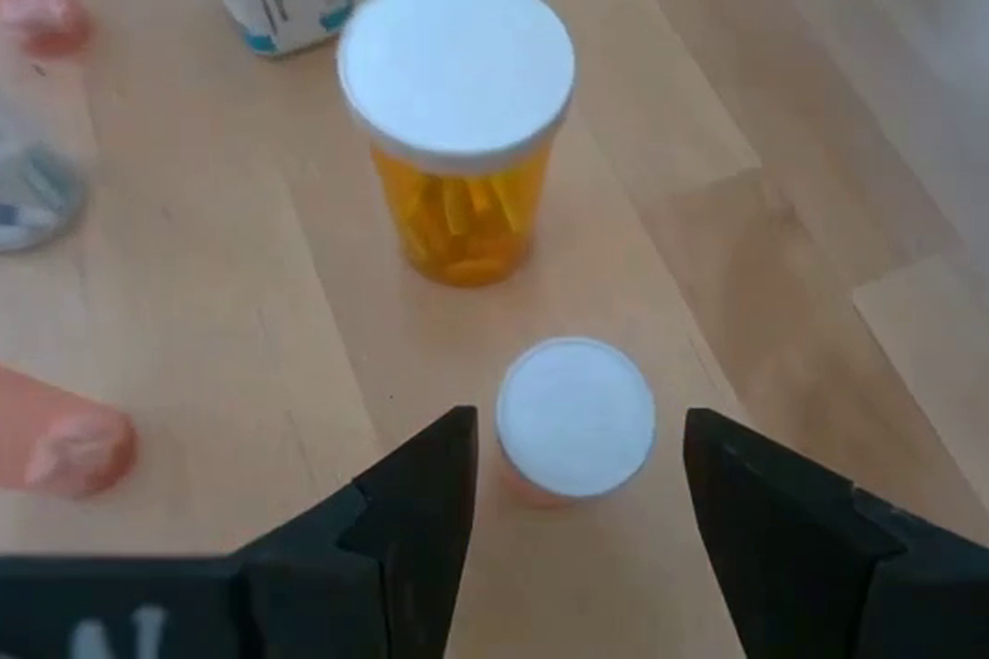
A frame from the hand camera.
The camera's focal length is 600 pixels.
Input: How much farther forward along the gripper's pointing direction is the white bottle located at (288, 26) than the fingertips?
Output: 10.6 cm forward.
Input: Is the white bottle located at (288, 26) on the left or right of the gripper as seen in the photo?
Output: For the white bottle located at (288, 26), it's left.
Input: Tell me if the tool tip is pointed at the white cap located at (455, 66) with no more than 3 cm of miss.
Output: no
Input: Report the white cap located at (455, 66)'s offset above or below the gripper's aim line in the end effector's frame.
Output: Move 6.3 cm up.
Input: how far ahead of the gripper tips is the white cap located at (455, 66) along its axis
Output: 2.6 cm.
